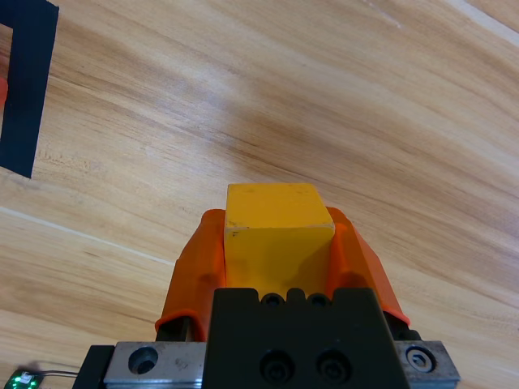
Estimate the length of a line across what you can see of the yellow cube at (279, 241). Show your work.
Actual span ≈ 3.9 cm
Endpoints: (225, 241), (330, 241)
Span in pixels = 330 - 225 = 105 px
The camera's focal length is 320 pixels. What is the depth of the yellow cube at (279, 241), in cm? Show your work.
Depth = focal length × actual span / span in pixels = 320 × 3.9 / 105 = 11.9 cm
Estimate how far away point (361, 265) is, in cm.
10.4
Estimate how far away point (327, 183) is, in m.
0.209
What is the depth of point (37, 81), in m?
0.176
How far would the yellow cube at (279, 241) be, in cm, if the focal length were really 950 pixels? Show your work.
Depth = focal length × actual span / span in pixels = 950 × 3.9 / 105 = 35.3 cm
